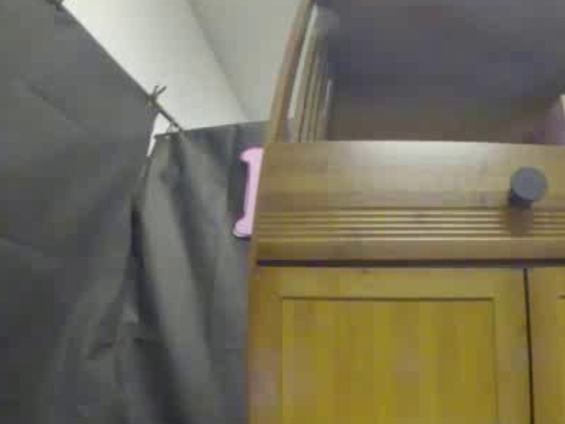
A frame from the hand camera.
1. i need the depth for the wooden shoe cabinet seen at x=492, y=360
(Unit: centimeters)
34.1 centimeters
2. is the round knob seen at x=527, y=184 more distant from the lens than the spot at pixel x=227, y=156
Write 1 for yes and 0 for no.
0
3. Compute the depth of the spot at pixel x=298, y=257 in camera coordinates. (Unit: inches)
16.5 inches
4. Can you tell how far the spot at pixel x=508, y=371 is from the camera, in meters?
0.333 meters
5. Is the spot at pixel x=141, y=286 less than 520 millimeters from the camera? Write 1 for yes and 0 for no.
0
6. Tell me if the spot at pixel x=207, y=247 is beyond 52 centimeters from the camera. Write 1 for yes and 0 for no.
1
